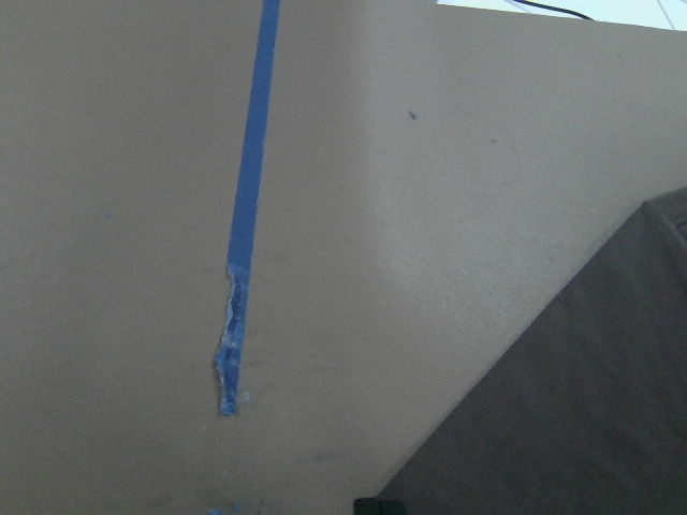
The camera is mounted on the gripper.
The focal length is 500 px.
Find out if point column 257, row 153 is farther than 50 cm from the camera no
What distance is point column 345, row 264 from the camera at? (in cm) approximately 21.0 cm
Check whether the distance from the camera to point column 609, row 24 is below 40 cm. yes
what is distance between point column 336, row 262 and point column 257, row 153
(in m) approximately 0.069 m
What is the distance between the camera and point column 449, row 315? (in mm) approximately 203 mm
